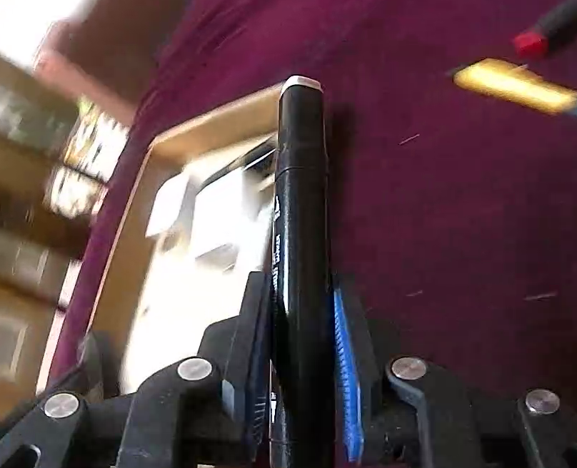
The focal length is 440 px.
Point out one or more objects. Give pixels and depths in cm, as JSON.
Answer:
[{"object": "black marker", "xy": [301, 160], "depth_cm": 12.5}]

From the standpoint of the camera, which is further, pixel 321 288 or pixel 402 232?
pixel 402 232

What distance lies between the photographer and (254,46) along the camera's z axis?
16.94 inches

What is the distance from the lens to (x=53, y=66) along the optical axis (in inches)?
48.77

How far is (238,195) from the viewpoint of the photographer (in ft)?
0.963

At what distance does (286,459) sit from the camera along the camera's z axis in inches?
3.98

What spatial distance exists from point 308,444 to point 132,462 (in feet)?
0.179

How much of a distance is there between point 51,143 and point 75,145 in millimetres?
764

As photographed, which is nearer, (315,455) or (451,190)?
(315,455)

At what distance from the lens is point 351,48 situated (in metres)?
0.314

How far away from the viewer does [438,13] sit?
10.29 inches

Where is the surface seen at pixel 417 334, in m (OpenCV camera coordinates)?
(0.060, 0.049, 0.199)

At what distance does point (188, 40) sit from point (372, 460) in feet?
2.044

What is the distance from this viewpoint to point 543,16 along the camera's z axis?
0.199 meters

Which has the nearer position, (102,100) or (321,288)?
(321,288)

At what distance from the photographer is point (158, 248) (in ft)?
1.291

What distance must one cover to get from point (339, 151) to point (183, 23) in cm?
49.1

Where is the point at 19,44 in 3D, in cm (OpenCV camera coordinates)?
(-204.2, -133.8, 262.1)
